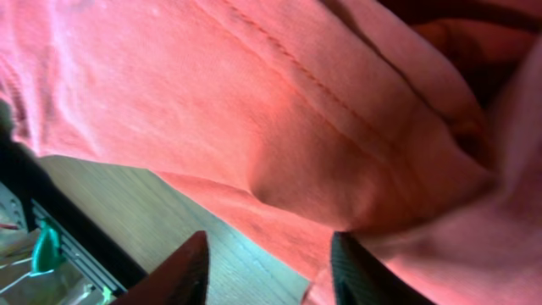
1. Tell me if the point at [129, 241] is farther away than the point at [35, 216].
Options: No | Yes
No
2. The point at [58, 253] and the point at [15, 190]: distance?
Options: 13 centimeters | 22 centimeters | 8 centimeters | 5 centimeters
8 centimeters
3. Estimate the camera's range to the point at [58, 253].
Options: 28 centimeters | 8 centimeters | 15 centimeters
28 centimeters
